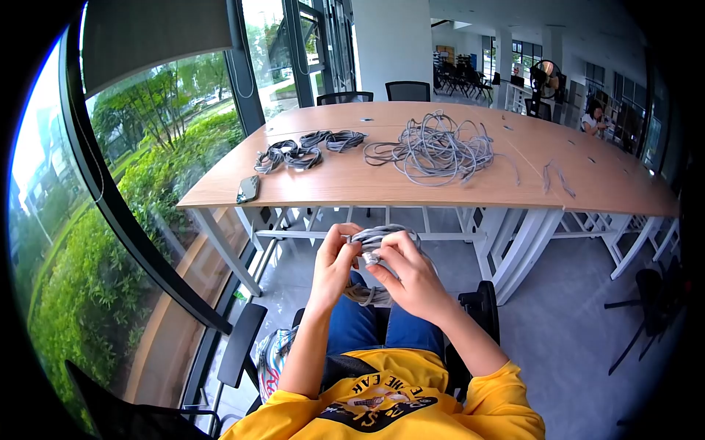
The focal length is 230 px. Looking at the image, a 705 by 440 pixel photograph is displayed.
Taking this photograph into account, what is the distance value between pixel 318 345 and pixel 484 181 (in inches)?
24.76

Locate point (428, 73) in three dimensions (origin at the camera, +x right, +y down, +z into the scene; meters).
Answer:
(0.778, -1.530, 1.897)

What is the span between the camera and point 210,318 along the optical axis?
0.916 meters

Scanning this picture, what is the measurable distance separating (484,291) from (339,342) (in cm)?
39.4

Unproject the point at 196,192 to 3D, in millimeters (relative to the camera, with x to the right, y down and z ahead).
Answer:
(-606, -110, 716)

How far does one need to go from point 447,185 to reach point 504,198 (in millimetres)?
181

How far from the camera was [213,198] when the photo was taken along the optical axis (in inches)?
25.75

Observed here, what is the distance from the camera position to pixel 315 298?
0.277 meters

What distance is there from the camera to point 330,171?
2.363 feet

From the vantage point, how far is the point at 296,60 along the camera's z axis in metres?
1.973

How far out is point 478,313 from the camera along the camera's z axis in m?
0.475

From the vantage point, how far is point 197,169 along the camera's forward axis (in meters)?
1.440

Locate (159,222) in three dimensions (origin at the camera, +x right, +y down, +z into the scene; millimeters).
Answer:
(-1146, 12, 972)

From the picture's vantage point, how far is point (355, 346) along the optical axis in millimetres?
495

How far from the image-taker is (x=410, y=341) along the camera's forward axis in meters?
0.499

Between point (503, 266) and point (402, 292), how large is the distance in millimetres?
873

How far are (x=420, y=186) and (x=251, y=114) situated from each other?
1.255 meters
